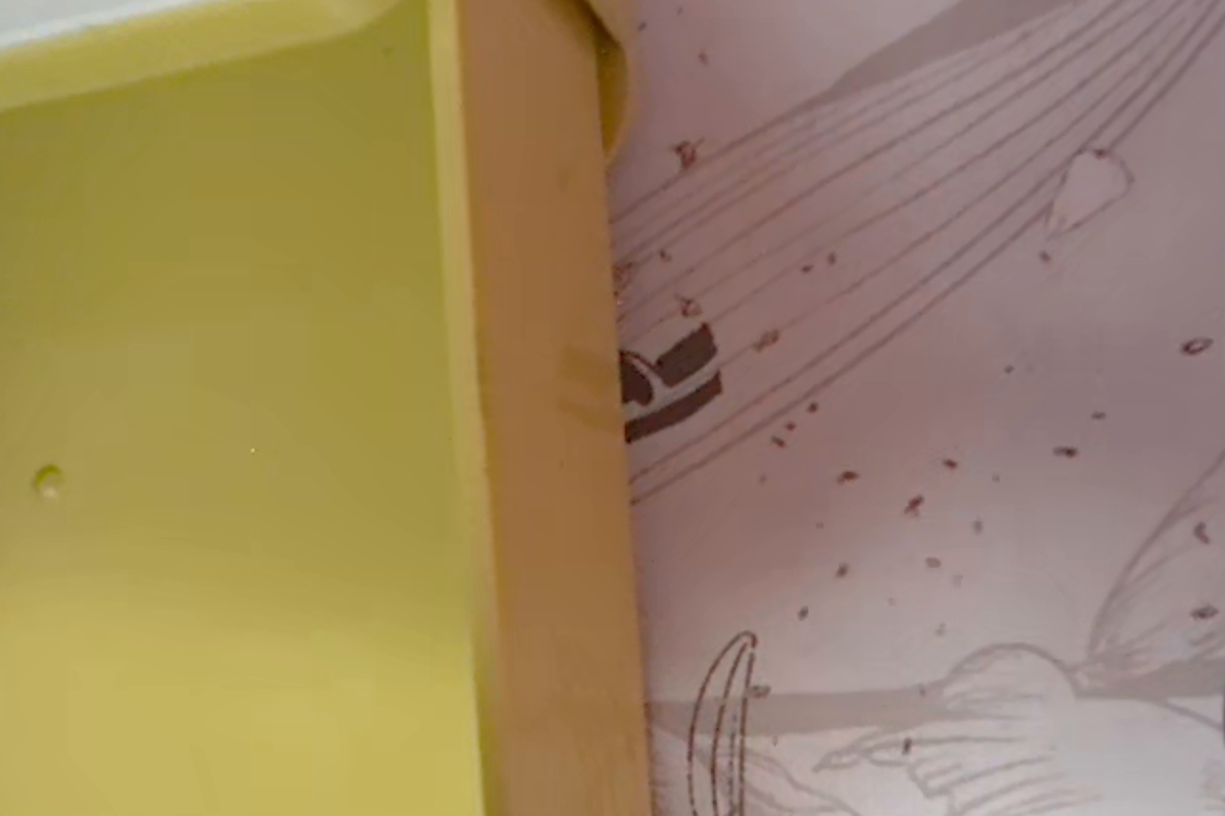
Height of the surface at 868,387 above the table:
0mm
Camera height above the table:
175mm
